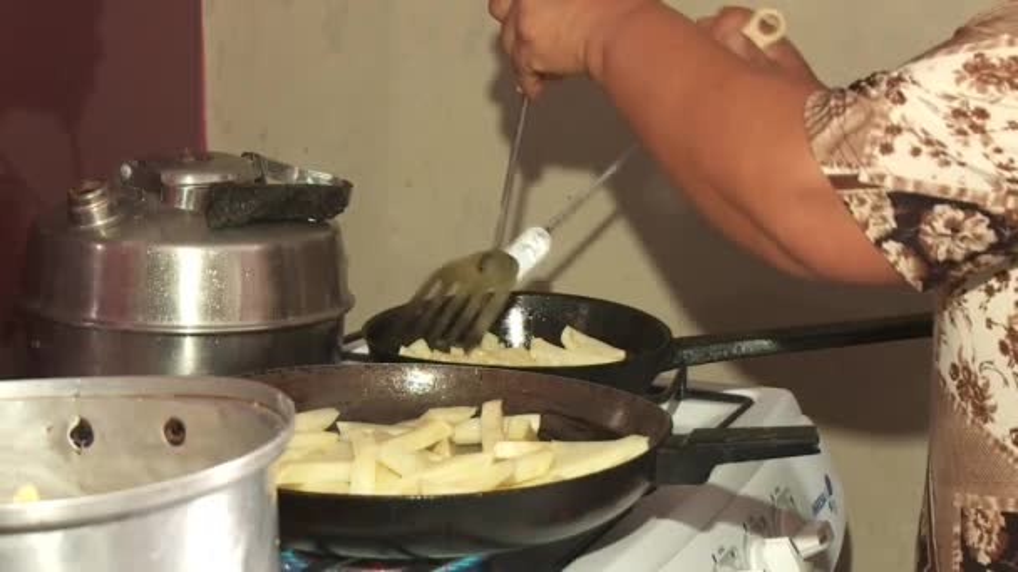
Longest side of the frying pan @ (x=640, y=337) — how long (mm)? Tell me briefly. Physically, the frying pan @ (x=640, y=337) is about 451 millimeters in length.
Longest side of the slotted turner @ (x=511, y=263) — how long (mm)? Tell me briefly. Physically, the slotted turner @ (x=511, y=263) is about 393 millimeters in length.
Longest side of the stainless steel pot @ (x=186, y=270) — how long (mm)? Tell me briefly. Physically, the stainless steel pot @ (x=186, y=270) is about 230 millimeters in length.
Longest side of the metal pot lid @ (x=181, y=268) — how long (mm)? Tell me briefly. Physically, the metal pot lid @ (x=181, y=268) is about 228 millimeters in length.
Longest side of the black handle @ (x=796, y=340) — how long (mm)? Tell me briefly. Physically, the black handle @ (x=796, y=340) is about 198 millimeters in length.
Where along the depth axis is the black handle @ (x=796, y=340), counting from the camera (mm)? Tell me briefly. The black handle @ (x=796, y=340) sits 1665 millimeters from the camera.
